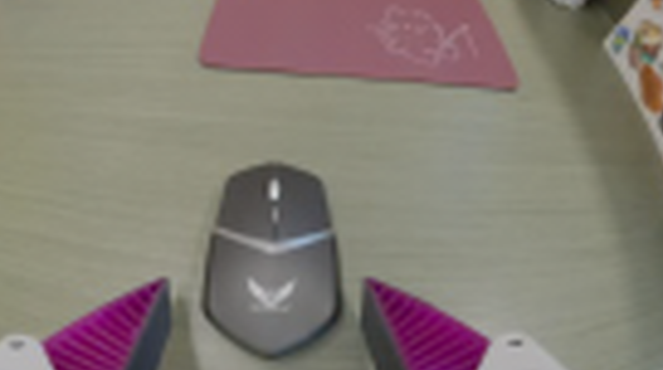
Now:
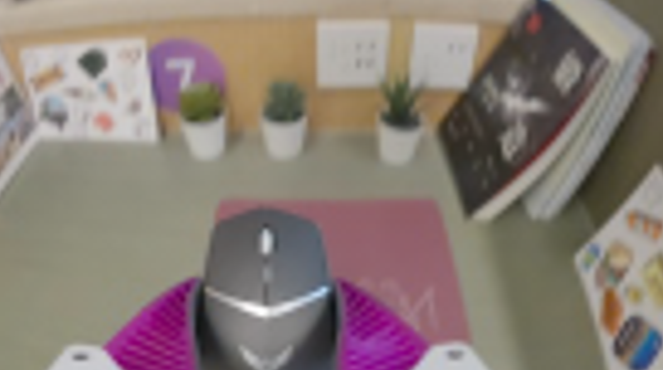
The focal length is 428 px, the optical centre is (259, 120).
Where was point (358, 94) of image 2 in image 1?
out of view
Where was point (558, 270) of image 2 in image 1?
[591, 49]
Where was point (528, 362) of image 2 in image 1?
[580, 114]
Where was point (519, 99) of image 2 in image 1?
out of view
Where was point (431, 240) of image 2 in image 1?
out of view
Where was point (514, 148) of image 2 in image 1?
out of view
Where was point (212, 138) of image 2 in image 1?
out of view
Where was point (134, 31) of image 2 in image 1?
out of view
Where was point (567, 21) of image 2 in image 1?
out of view
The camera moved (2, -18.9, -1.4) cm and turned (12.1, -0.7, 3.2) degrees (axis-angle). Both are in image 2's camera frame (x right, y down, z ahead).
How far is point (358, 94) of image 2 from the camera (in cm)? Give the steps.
Match in image 1: out of view, so can't triangulate
Depth by eye ≈ 56.1 cm
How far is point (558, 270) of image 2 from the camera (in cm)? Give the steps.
Match in image 1: (591, 49)
Lens distortion: too large to triangulate
Depth by eye ≈ 36.4 cm
